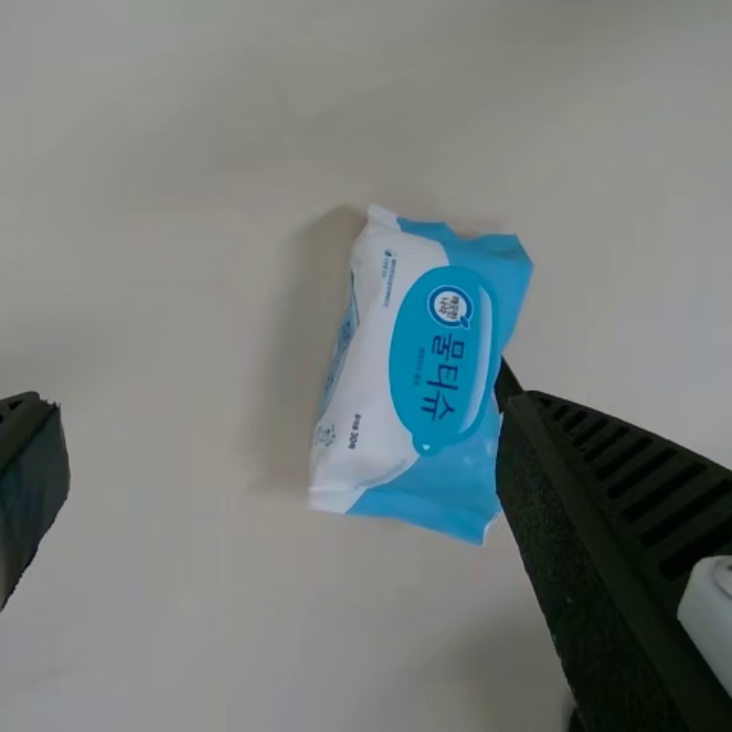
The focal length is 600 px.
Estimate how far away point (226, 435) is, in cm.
28.0
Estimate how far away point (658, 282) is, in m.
0.334
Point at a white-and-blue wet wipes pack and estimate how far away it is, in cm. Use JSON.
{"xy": [406, 435], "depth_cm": 24.6}
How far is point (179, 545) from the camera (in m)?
0.269
